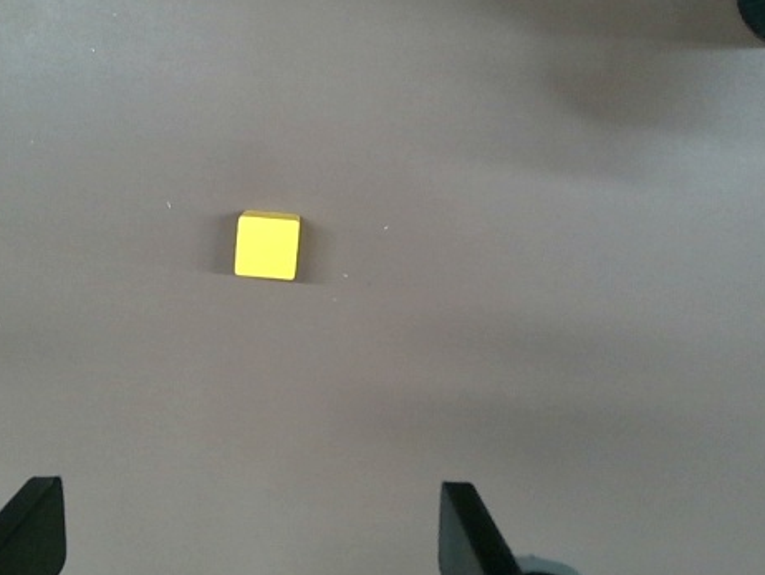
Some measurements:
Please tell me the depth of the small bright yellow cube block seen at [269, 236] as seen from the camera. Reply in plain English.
The depth of the small bright yellow cube block seen at [269, 236] is 0.520 meters.
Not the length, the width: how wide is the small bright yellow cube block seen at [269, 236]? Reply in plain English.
To fit around the small bright yellow cube block seen at [269, 236], the fingers should spread 0.048 meters.
